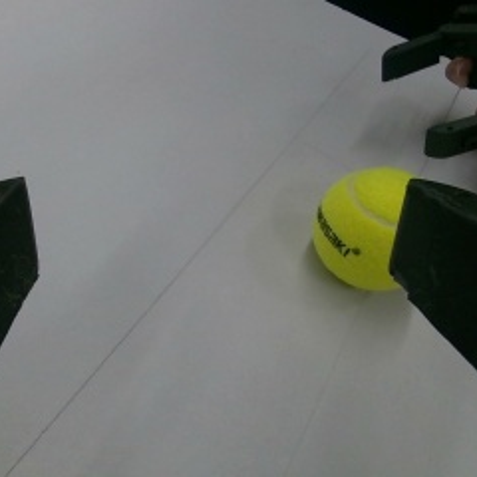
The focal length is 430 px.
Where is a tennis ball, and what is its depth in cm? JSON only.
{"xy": [360, 227], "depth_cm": 20.7}
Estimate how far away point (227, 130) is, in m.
0.311
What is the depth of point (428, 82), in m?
0.417
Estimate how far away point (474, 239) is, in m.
0.076
